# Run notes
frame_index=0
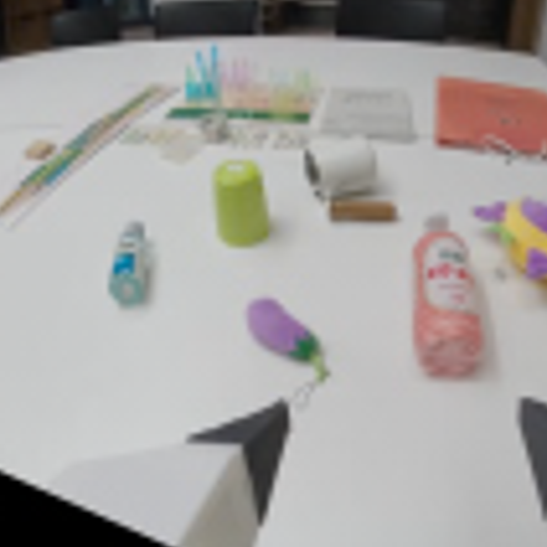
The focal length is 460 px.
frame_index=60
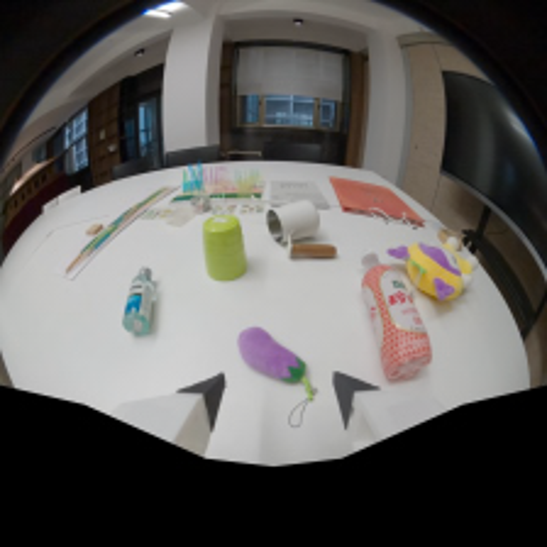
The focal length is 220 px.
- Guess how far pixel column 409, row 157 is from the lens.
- Around 2044 millimetres.
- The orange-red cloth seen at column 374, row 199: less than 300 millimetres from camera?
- No.
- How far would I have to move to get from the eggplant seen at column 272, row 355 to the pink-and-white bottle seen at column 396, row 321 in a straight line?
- Around 143 millimetres.
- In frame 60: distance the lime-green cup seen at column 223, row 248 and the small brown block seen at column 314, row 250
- Around 164 millimetres.
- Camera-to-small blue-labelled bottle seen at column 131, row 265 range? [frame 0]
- Around 504 millimetres.
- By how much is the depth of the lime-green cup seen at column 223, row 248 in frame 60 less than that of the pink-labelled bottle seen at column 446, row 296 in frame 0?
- 80 millimetres.
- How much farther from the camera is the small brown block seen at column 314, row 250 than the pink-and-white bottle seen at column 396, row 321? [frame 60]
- Around 173 millimetres.
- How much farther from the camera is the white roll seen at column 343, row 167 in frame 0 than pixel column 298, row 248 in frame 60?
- 203 millimetres.
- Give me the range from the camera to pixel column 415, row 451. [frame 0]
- Around 349 millimetres.
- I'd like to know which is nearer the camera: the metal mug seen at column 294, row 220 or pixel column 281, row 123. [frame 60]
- The metal mug seen at column 294, row 220.
